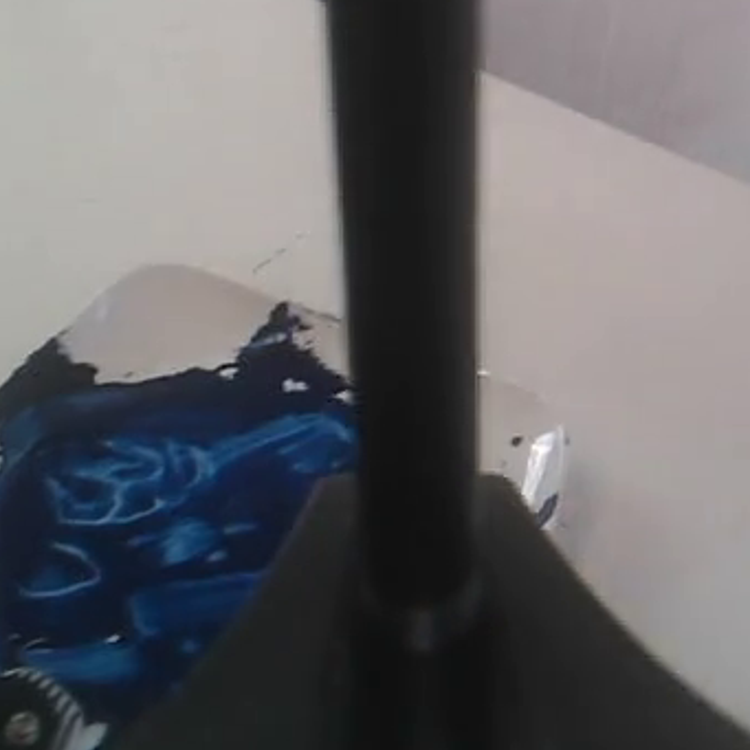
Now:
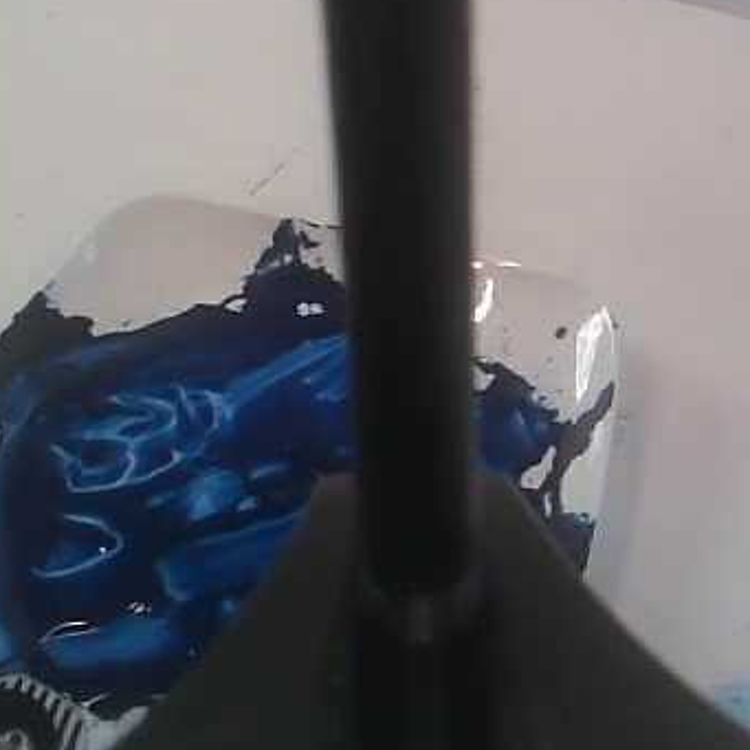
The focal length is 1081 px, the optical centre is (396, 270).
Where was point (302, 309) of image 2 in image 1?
[288, 385]
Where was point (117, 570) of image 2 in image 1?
[93, 599]
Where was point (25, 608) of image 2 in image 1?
[7, 621]
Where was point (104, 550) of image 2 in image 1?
[83, 580]
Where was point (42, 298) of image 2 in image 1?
[55, 343]
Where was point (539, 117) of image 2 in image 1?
[524, 240]
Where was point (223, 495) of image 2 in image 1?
[196, 545]
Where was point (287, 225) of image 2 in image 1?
[283, 307]
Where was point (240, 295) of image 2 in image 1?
[233, 364]
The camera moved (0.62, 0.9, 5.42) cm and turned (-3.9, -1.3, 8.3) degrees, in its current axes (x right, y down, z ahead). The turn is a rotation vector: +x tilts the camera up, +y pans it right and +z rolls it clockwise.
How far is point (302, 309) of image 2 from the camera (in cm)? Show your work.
Match in image 1: (288, 385)
Lens distortion: small
With the camera's turn undone = (288, 385) rotated by (3.9, 1.3, -8.3) degrees = (325, 324)
Parallax in x = 325 − 302 = 23 px
Pixels from centre = 325 − 396 = -71 px
Depth = (focal length × move right − pixels from centre × move ahead) ÷ parallax = (1081 × 0.62 − (-71) × 5.42) ÷ 23 = (670.22 − (-384.82)) ÷ 23 = 1055.04 ÷ 23 = 45.9 cm
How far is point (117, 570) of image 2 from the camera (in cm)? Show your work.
Match in image 1: (93, 599)
Lens distortion: small
With the camera's turn undone = (93, 599) rotated by (3.9, 1.3, -8.3) degrees = (169, 556)
Parallax in x = 169 − 117 = 52 px
Pixels from centre = 169 − 396 = -227 px
Depth = (focal length × move right − pixels from centre × move ahead) ÷ parallax = (1081 × 0.62 − (-227) × 5.42) ÷ 52 = (670.22 − (-1230.34)) ÷ 52 = 1900.56 ÷ 52 = 36.5 cm
